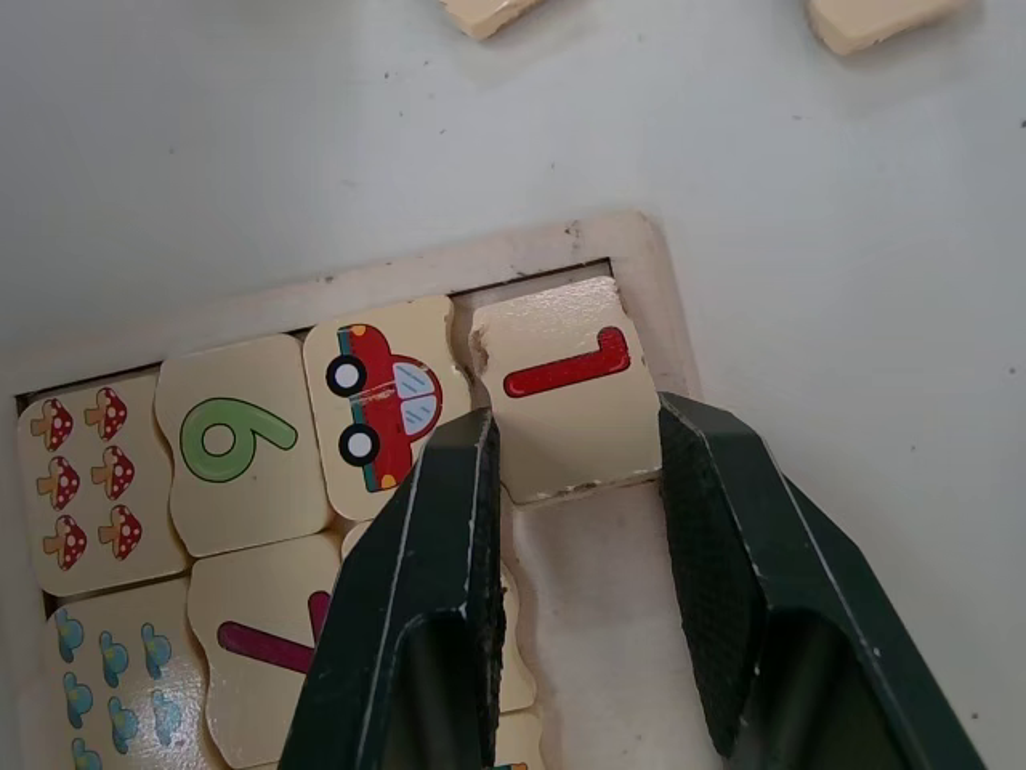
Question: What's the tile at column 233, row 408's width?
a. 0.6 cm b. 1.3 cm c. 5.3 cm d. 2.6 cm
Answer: d

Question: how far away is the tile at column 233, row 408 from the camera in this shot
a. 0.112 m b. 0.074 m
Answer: a

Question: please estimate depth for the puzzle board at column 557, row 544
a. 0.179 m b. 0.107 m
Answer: b

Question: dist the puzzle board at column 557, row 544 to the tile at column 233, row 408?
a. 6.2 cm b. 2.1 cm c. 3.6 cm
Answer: a

